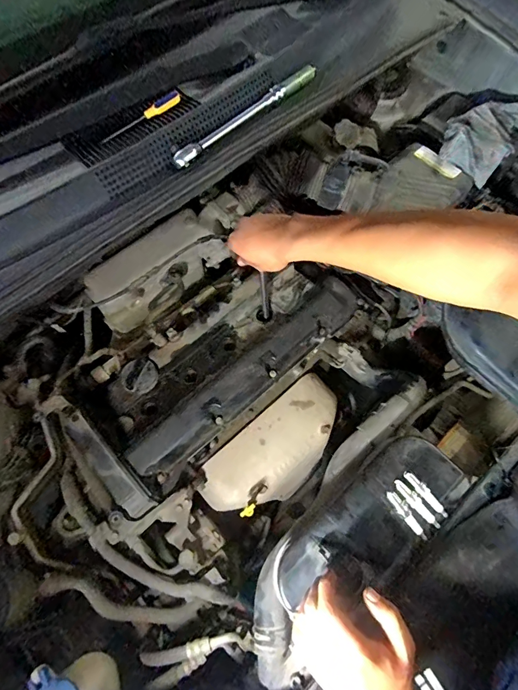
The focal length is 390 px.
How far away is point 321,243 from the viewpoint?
1.524ft

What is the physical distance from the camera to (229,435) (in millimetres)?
726

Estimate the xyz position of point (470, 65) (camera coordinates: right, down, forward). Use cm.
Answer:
(44.3, -58.4, 81.3)

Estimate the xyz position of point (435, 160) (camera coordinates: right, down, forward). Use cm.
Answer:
(35.8, -37.4, 78.7)

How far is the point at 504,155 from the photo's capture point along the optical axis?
787 mm

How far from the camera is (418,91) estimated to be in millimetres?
905

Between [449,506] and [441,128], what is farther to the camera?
[441,128]

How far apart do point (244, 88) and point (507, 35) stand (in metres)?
0.576

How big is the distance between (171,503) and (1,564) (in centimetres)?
28.3

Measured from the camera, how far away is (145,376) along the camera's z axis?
2.194 feet

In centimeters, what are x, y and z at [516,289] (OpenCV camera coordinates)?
(21.5, -4.6, 32.4)

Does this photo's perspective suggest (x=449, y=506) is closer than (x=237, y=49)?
Yes

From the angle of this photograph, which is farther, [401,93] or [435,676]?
[401,93]

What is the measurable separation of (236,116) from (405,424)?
554mm

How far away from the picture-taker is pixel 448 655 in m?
0.484

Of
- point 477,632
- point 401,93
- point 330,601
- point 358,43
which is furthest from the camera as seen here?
point 401,93

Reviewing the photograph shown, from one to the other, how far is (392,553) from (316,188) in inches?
26.06

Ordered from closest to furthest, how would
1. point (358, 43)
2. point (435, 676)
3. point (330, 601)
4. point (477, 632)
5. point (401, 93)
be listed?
point (330, 601) < point (477, 632) < point (435, 676) < point (358, 43) < point (401, 93)

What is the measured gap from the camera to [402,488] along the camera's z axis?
1.666 feet

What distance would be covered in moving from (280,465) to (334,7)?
0.885 m

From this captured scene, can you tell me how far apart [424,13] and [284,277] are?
2.068 feet

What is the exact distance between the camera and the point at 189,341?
0.710m

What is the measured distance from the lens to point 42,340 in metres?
0.820
